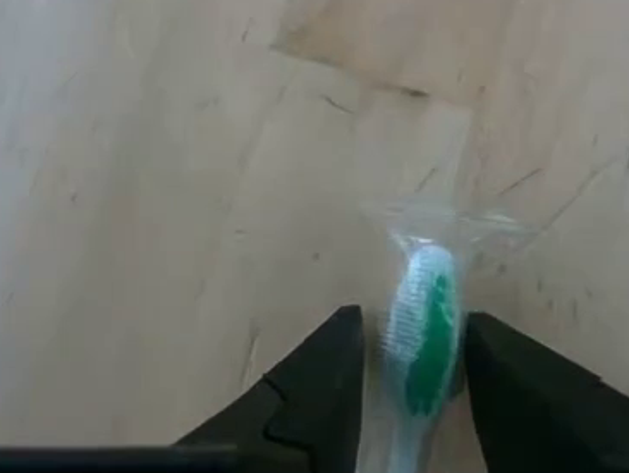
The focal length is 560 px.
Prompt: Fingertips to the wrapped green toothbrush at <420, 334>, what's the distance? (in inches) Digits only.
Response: 0.2

